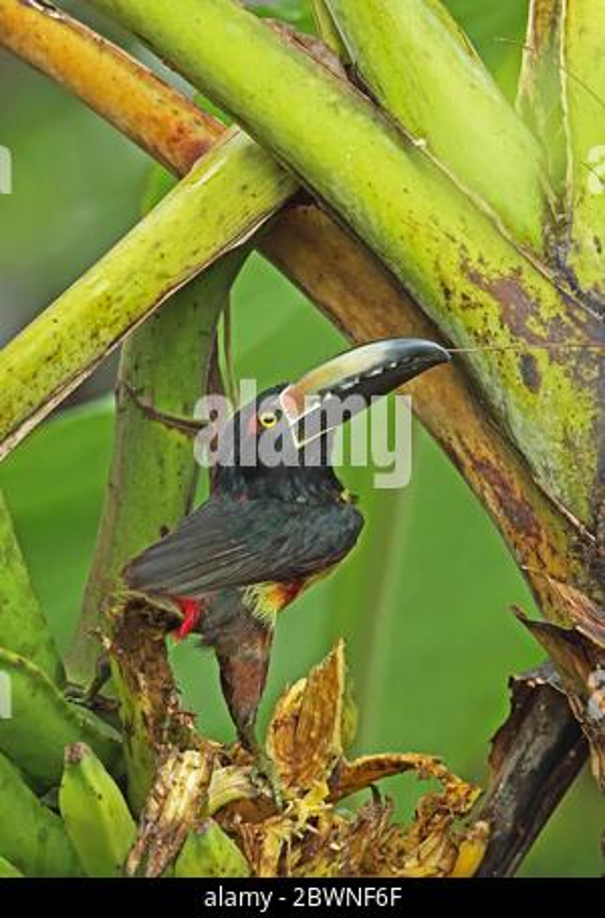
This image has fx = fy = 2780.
Question: Could a parallel gripper set to 0.056 m close around the green banana located at (95, 814)? Return JSON.
Answer: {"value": true}

Question: Let's figure out how wide the bird perched on stem located at (273, 517) is. In m, please. Return JSON.
Answer: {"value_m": 0.09}

Question: Give an estimate of the distance between the bird perched on stem located at (273, 517) and the green banana located at (95, 814). In m, please. Return JSON.
Answer: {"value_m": 0.21}

Question: What distance separates the bird perched on stem located at (273, 517) from the camera (m)? Return JSON.
Answer: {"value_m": 1.65}

